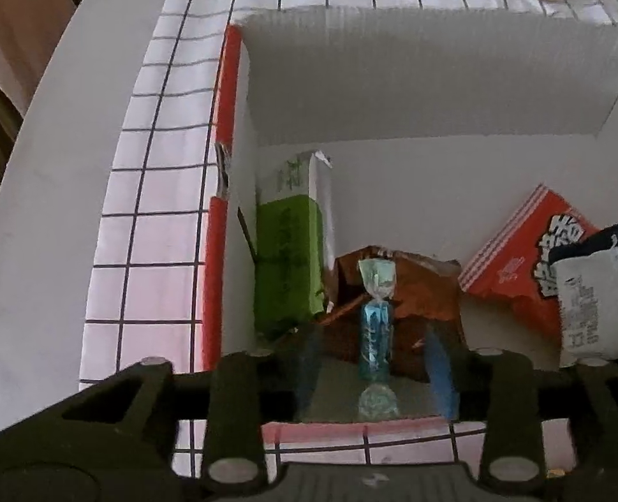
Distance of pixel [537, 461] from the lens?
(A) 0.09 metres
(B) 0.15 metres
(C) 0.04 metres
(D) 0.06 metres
(D) 0.06 metres

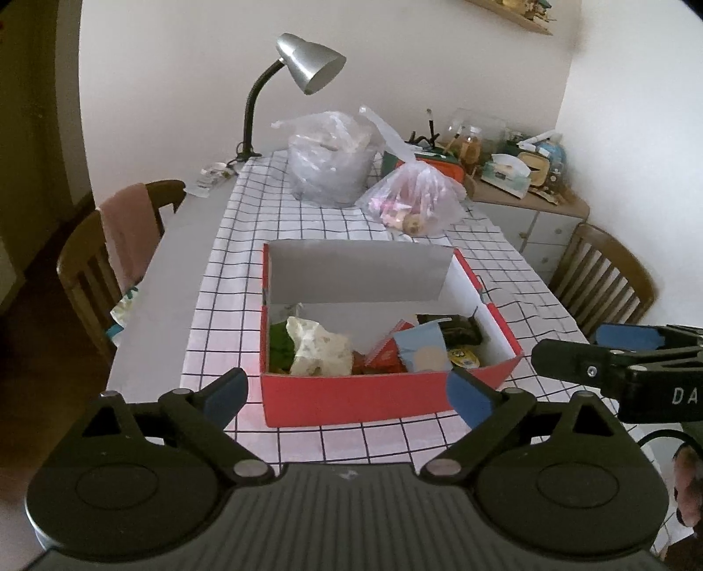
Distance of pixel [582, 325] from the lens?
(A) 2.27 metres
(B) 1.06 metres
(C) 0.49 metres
(B) 1.06 metres

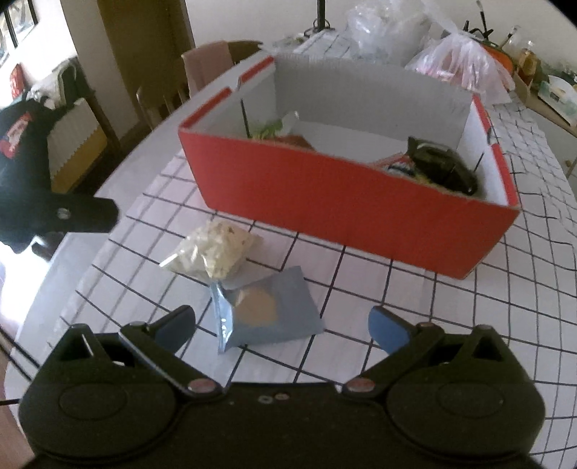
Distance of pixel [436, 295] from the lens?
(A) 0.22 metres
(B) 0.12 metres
(A) 0.22 metres

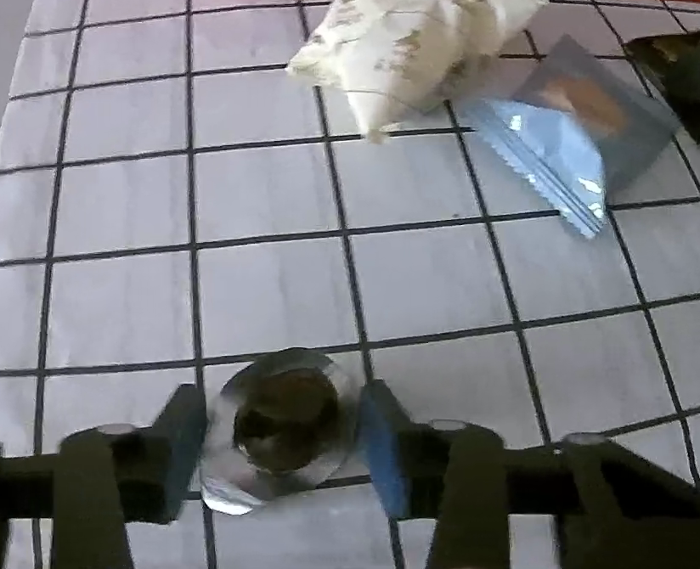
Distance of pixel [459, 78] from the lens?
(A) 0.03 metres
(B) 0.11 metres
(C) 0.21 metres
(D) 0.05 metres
(C) 0.21 metres

